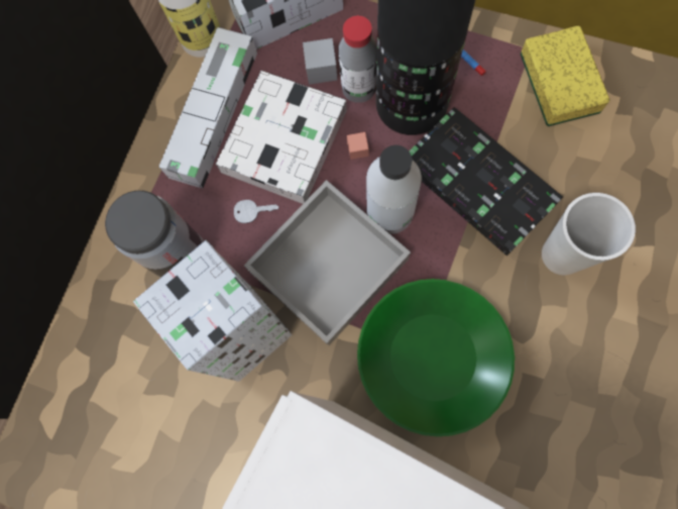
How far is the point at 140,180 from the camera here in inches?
29.51

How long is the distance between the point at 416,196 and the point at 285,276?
0.182 metres

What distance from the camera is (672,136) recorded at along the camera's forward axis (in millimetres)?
730

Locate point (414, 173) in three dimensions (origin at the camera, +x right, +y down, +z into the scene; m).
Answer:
(0.073, -0.079, 0.601)

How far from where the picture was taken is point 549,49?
28.75 inches

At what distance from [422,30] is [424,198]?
0.227 meters

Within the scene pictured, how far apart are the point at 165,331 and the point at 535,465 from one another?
0.408 m

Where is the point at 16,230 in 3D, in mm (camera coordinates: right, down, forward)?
(-521, -38, 984)

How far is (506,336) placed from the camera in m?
0.659

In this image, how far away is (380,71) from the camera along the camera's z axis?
653 millimetres

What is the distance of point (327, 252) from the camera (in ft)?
2.337

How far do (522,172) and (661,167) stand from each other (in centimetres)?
16.5

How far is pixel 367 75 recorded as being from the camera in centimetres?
70.3

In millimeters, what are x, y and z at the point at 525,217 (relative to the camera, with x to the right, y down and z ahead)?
(207, -41, 693)

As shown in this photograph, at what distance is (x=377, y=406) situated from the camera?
2.122ft

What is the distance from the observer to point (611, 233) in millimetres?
629

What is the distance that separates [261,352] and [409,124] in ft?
1.017

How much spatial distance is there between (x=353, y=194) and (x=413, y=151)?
0.085m
